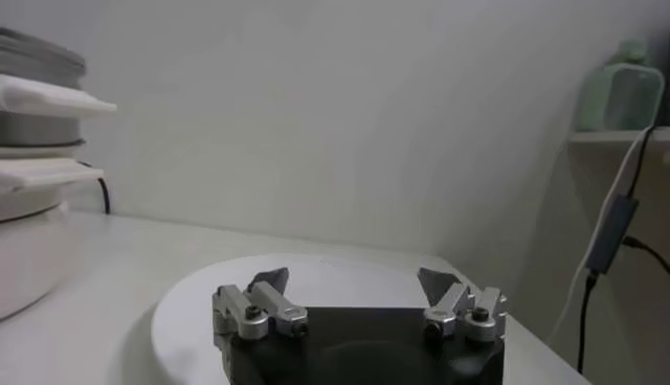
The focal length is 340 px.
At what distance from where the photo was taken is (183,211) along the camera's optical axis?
24.47 inches

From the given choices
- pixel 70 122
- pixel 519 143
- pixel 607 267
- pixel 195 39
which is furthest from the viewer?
pixel 519 143

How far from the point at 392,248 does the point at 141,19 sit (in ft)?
1.974

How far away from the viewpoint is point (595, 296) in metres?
0.730

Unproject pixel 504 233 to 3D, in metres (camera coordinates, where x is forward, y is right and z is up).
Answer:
(0.696, 0.337, -0.081)

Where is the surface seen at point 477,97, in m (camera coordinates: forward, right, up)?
(0.639, 0.260, 0.180)

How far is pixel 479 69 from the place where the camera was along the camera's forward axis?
630 millimetres

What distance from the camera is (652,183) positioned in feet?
2.105

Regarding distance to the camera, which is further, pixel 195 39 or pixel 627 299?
pixel 627 299

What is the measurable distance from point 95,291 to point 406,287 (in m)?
0.356

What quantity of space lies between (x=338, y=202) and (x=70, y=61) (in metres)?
0.444

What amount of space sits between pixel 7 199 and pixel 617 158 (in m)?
0.876

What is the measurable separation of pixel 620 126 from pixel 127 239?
2.811 ft

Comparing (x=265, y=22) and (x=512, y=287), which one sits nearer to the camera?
(x=265, y=22)

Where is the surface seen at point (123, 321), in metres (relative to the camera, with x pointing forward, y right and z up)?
(0.312, -0.198, -0.117)

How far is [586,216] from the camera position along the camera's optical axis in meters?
0.704

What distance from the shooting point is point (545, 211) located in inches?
27.41

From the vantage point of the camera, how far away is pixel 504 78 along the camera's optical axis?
2.090 feet

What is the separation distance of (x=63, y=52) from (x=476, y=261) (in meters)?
0.710

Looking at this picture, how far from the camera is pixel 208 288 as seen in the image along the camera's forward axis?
13.90 inches

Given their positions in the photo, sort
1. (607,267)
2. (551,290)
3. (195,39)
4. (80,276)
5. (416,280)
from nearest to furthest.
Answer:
(80,276), (416,280), (607,267), (195,39), (551,290)

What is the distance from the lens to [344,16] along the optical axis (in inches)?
23.30

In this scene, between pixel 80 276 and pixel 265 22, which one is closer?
pixel 80 276
